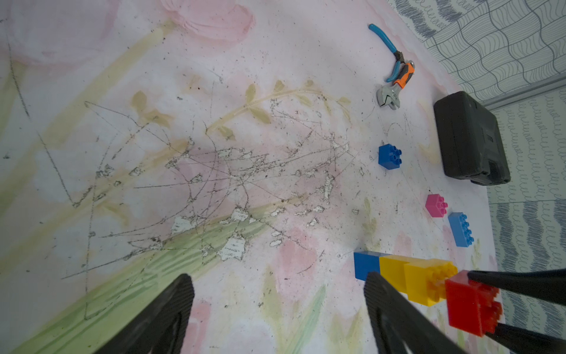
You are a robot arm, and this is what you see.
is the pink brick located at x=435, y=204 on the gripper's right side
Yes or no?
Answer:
Yes
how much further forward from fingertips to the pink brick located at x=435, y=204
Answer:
25.8cm
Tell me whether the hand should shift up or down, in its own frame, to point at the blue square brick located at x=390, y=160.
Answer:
Down
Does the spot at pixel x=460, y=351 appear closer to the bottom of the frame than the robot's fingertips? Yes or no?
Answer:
Yes
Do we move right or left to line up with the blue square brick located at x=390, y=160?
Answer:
Right
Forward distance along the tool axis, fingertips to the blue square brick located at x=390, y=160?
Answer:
24.3cm
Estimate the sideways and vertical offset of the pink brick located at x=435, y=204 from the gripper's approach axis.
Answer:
30.7cm right / 14.1cm down
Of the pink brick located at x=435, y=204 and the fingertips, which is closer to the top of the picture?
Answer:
The pink brick located at x=435, y=204
